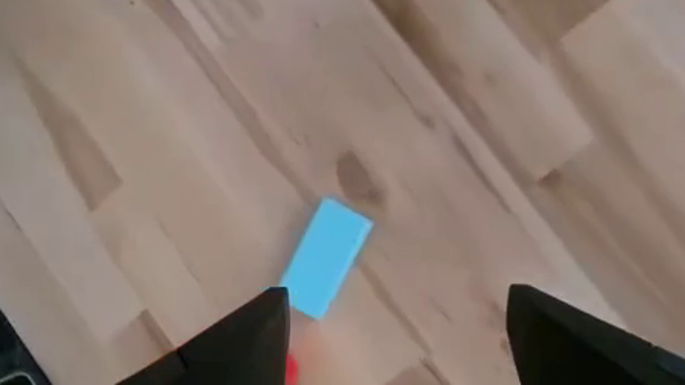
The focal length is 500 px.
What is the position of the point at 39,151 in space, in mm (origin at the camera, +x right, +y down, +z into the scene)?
(-197, -27, 330)

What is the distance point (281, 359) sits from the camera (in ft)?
0.317

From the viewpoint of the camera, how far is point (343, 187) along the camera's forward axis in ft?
0.915

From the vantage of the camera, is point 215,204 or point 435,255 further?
point 215,204

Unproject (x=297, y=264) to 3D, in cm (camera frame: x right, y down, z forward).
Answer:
(-2.5, 4.0, 27.2)

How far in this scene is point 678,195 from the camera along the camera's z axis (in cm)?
23.8

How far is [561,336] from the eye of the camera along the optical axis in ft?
0.258

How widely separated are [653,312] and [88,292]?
0.331 m

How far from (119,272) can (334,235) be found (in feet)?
0.484

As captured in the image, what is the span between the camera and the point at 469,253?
262 mm

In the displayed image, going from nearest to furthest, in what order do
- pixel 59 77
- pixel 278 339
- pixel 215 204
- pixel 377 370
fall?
pixel 278 339 → pixel 377 370 → pixel 215 204 → pixel 59 77

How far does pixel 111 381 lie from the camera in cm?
32.0

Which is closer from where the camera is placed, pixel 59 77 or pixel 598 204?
pixel 598 204

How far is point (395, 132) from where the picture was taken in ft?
0.890

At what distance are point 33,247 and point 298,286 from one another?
0.192 meters

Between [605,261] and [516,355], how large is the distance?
0.179 meters

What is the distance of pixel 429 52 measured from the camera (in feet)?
0.873

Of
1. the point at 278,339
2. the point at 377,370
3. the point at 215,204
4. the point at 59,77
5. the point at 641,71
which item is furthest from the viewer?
the point at 59,77

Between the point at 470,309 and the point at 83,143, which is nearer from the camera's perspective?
the point at 470,309

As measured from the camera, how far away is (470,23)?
26.1 centimetres

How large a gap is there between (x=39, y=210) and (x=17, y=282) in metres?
0.053

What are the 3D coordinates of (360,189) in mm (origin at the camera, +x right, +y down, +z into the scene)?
(10, -1, 277)

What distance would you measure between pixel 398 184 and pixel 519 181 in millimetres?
63
